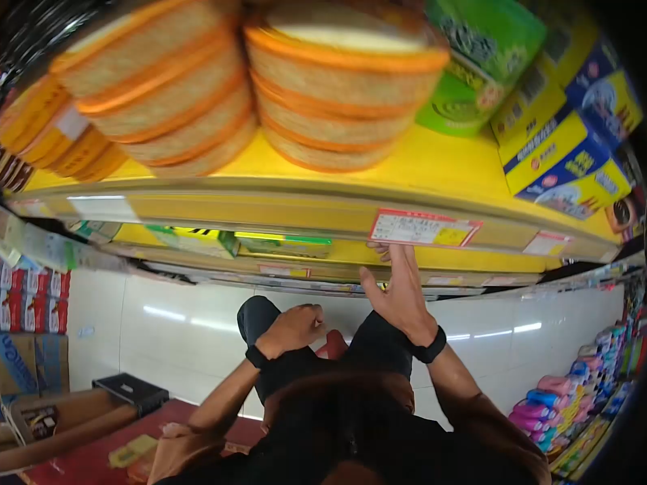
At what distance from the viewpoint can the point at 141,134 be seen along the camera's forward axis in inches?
3.61

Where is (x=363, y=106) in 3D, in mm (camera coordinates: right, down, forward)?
(20, -60, 98)

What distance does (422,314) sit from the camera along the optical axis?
327mm

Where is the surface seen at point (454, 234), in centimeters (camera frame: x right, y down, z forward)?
(11.1, -0.6, 18.9)

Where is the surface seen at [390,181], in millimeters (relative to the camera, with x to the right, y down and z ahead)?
(48, -42, 166)

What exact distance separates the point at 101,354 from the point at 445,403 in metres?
1.529

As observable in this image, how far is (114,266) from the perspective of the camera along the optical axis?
401 mm

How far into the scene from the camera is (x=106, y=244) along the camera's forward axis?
0.392 metres

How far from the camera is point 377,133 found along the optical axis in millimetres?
122

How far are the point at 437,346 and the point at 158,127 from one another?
1.311 ft

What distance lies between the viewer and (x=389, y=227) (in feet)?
0.603

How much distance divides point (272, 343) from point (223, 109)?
36.2 centimetres

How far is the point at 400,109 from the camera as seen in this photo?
0.102m

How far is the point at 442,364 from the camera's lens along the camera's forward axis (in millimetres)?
308

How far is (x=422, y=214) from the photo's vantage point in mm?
171

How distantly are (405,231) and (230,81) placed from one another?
0.520ft
